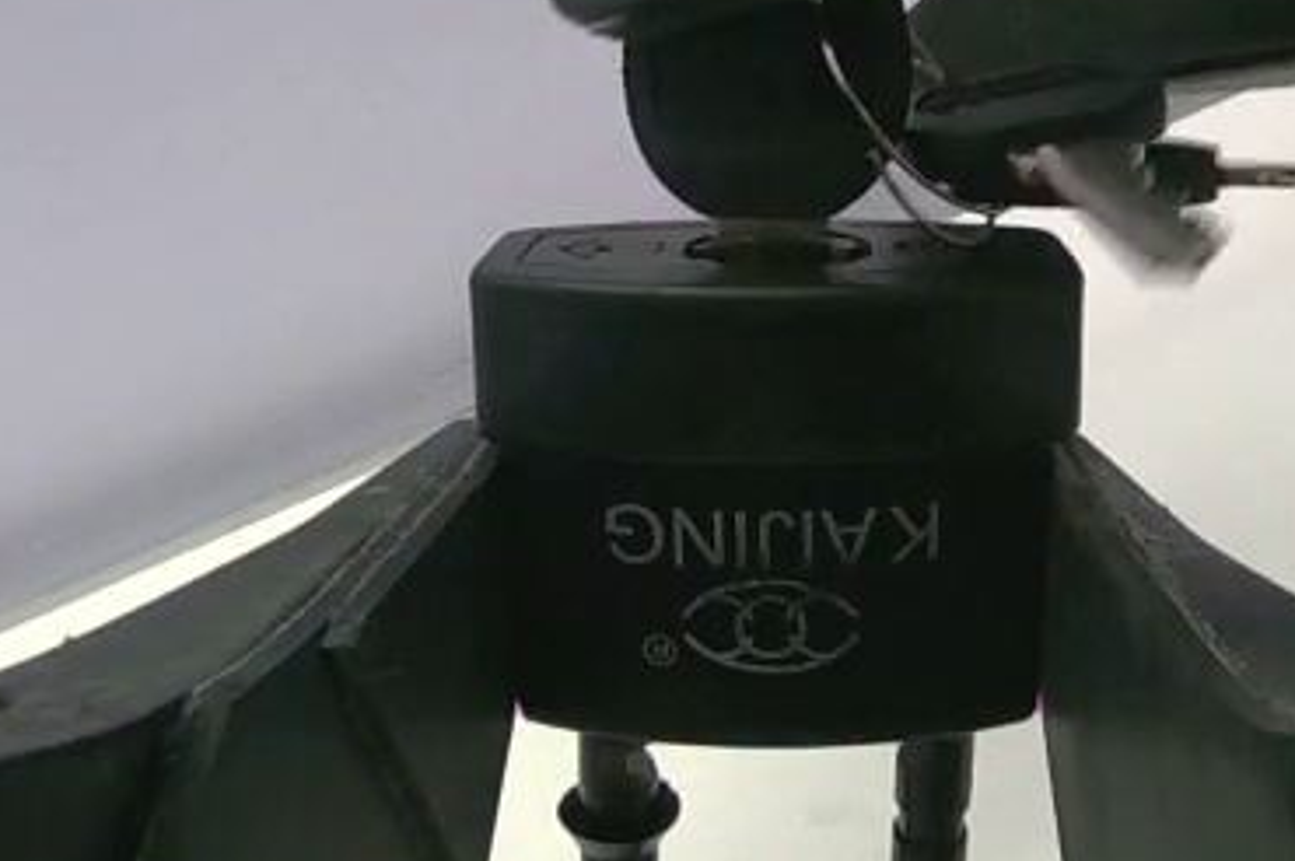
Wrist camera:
Prompt: Determine whether the black padlock is wider than 2 cm. Write 1 for yes and 0 for no.
Response: 1

Prompt: Report the depth value at the black padlock. Use centimetres.
Response: Its depth is about 11.7 cm.

